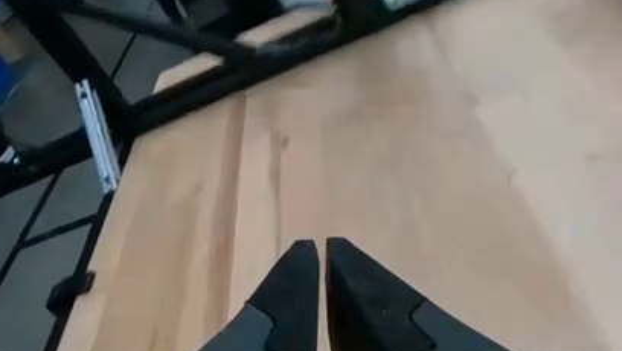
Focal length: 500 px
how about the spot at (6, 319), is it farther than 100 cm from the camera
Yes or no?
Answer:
yes
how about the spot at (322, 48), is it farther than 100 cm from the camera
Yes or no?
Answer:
no
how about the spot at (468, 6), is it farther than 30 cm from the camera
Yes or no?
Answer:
yes
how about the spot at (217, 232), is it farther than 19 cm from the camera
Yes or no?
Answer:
yes
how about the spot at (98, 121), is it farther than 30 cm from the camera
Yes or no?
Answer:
yes
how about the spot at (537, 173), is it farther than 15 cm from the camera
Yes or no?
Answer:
yes
